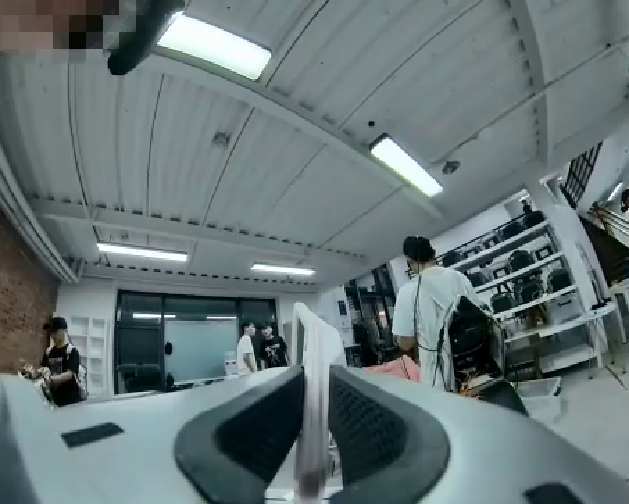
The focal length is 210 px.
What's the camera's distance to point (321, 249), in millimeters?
It's about 3815 mm away.
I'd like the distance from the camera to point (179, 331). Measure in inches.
Looks like 146.9 in.
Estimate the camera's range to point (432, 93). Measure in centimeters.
About 146.1 cm.
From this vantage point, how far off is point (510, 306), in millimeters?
Its depth is about 2096 mm.
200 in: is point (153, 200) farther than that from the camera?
nope
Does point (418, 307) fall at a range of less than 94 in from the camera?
yep
